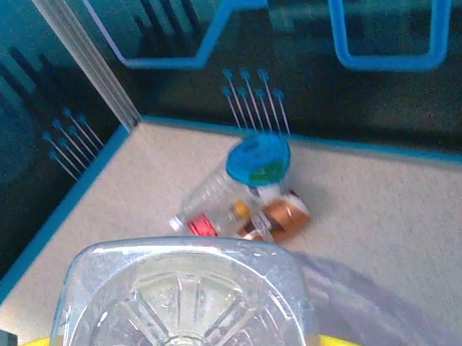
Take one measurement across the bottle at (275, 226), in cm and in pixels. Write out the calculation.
Real size ≈ 5.4 cm
Endpoints: (262, 209), (285, 239)
Apparent size = √((285 − 262)² + (239 − 209)²) = 38 px
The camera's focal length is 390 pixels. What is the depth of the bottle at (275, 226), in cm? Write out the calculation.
Distance from the camera = focal length × real size ÷ apparent size = 390 × 5.4 ÷ 38 = 55.4 cm
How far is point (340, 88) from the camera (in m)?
0.59
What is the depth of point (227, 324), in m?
0.09
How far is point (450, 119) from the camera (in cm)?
53.1
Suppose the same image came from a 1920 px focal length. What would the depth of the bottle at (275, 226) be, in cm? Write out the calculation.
Distance from the camera = focal length × real size ÷ apparent size = 1920 × 5.4 ÷ 38 = 272.8 cm
